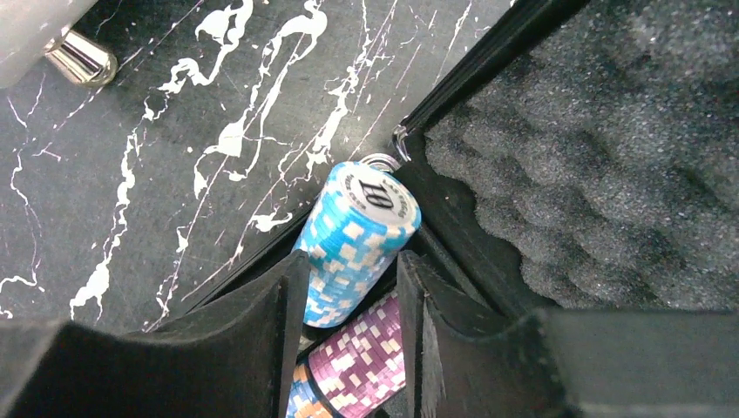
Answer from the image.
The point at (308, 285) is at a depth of 15.3 cm.
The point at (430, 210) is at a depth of 17.2 cm.
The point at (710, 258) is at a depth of 9.6 cm.
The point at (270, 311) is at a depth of 9.1 cm.
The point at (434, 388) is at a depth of 6.7 cm.
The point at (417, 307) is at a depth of 9.0 cm.
